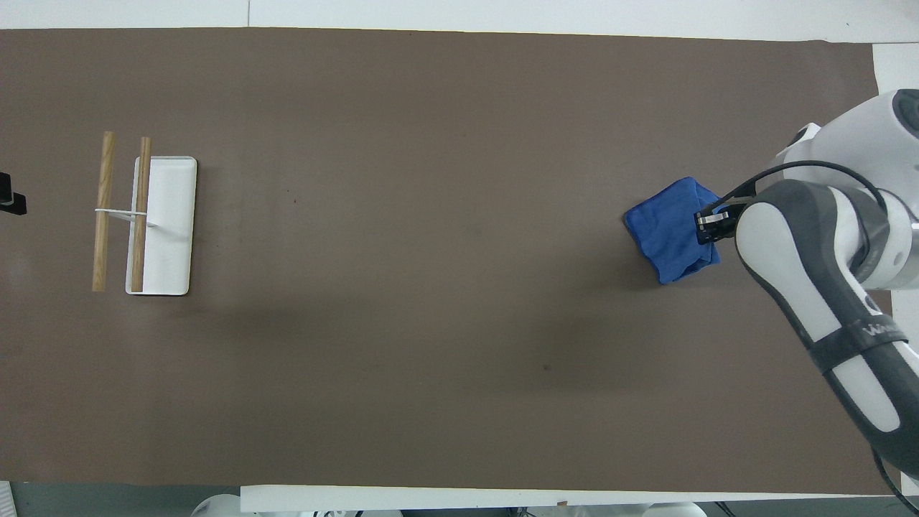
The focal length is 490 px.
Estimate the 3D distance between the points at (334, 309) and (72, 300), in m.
0.448
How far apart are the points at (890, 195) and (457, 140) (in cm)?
61.2
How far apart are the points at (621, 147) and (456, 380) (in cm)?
50.1
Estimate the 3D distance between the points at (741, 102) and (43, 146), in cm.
124.9
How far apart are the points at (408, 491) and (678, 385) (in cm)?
48.8
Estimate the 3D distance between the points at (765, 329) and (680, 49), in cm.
51.4
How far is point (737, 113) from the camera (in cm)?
87.9
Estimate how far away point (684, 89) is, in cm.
88.1
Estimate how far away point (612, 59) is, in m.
0.884
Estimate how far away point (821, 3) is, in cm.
89.9
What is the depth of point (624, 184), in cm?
86.8
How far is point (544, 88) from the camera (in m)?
0.879
